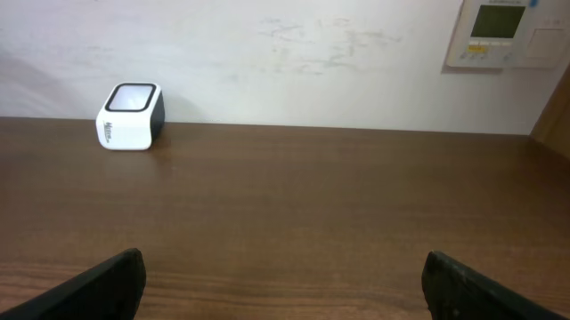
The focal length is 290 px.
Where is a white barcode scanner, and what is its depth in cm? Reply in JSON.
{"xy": [129, 121], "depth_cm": 48.4}
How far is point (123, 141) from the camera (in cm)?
49.9
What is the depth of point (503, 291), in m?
0.07
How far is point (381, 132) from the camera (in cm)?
62.0
